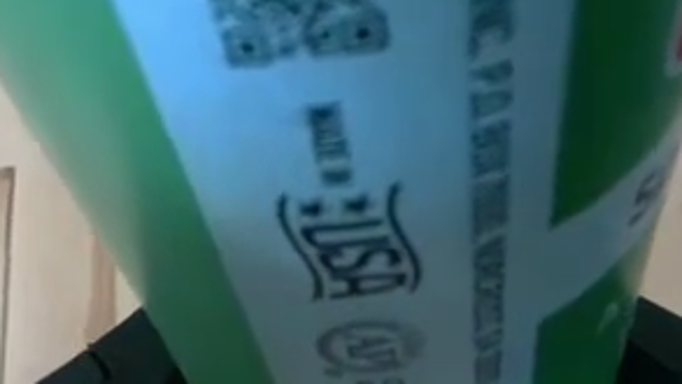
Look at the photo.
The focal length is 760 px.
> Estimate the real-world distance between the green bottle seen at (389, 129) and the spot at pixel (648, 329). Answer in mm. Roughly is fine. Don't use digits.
Fifty-three millimetres
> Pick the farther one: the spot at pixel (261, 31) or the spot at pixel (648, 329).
The spot at pixel (648, 329)
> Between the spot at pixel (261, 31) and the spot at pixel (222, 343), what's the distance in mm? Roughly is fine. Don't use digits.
Thirty-two millimetres
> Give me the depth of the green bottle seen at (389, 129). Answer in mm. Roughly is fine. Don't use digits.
Forty-four millimetres
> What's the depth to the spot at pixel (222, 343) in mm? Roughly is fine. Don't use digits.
Sixty-two millimetres
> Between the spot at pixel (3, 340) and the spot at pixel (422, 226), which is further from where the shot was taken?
The spot at pixel (3, 340)
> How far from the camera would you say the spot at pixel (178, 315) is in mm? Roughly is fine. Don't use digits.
Sixty-one millimetres
